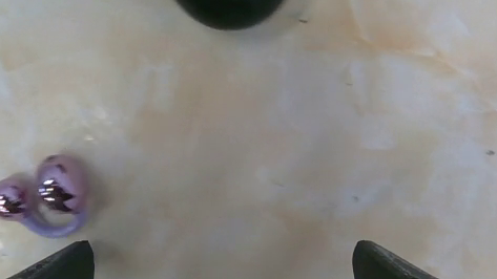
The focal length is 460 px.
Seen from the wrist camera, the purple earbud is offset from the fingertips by 0.049 metres to the left.
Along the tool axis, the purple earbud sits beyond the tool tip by 0.012 metres.
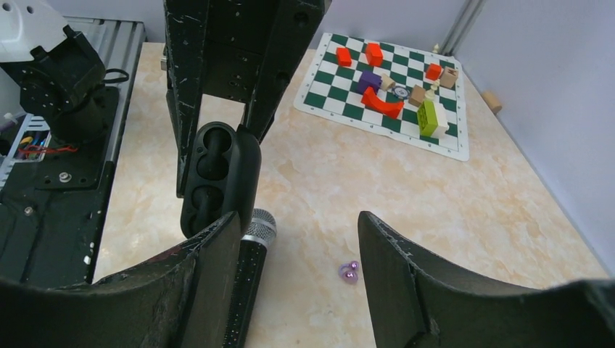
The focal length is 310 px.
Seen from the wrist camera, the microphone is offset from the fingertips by 0.052 metres to the left.
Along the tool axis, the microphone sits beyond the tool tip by 0.101 metres.
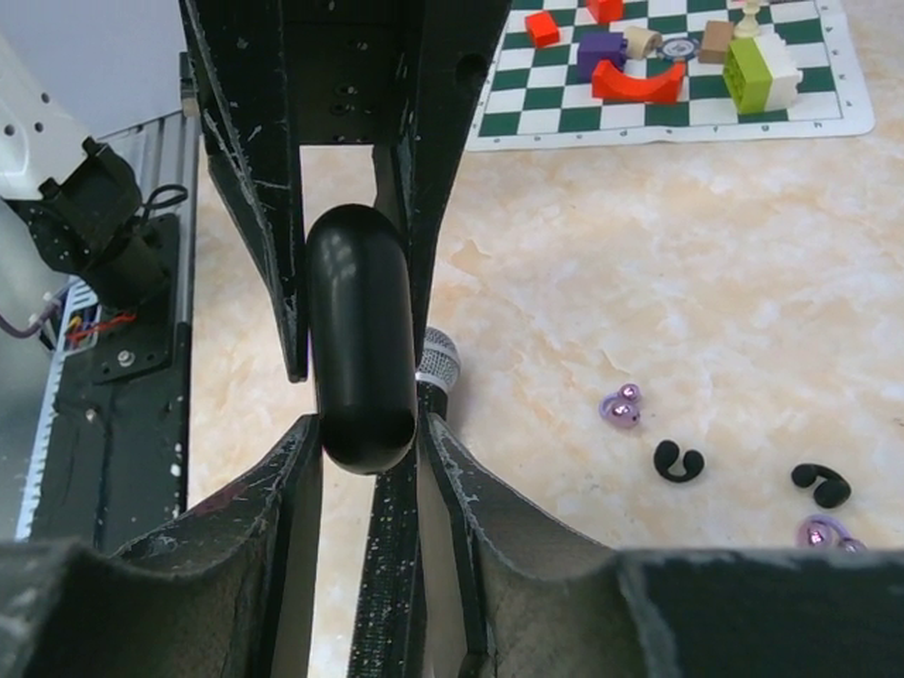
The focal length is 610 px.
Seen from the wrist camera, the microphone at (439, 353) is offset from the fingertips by 0.037 metres to the right.
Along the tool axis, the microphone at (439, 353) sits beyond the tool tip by 0.169 metres.
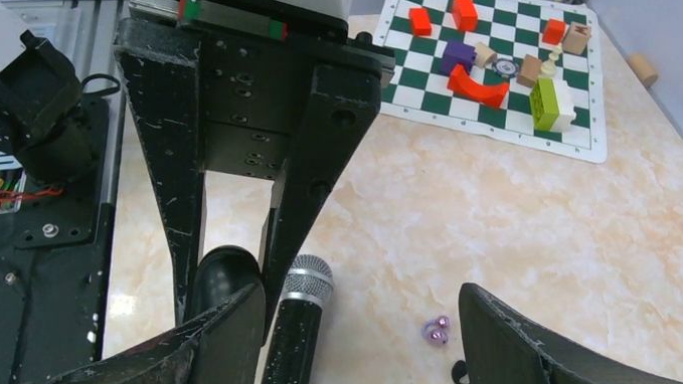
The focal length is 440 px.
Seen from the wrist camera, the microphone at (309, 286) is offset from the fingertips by 0.051 metres to the left.
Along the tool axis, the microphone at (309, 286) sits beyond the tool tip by 0.129 metres.
